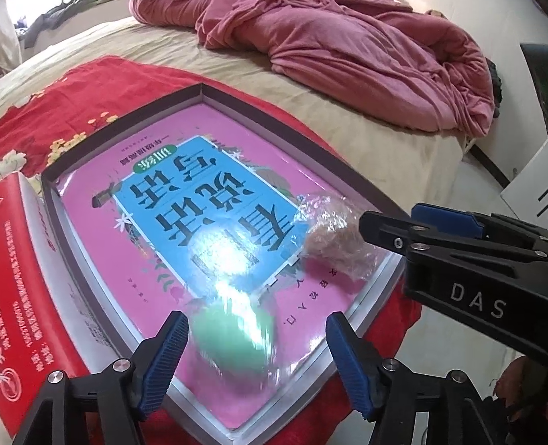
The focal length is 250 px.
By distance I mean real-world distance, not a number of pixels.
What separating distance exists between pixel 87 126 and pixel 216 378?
1.150 feet

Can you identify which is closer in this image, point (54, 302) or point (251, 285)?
point (54, 302)

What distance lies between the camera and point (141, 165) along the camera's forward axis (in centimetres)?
21.8

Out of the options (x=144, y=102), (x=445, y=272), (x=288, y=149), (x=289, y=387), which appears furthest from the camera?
(x=144, y=102)

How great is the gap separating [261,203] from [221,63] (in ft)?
1.238

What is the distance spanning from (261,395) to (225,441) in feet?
0.129

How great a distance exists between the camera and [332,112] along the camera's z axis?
1.103ft

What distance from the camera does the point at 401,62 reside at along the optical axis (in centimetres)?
36.8

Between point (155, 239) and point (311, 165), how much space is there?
16.0cm

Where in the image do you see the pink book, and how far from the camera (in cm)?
[168,265], 16.9 cm

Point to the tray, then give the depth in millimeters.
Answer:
[200, 92], 279 millimeters

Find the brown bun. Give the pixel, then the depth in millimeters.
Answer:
(336,240), 166 millimeters

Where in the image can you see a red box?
(3,257)

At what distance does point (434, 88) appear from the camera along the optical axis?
1.243ft

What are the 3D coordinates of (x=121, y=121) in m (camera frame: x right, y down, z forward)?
(-0.166, -0.119, 0.222)

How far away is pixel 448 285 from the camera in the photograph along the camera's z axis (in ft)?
0.210

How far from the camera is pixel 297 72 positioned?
358mm

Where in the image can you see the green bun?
(232, 337)

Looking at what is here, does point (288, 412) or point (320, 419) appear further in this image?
point (320, 419)

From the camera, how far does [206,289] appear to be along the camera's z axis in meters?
0.164

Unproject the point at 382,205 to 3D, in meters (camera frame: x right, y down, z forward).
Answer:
(0.097, -0.017, 0.208)

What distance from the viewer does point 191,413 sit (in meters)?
0.105
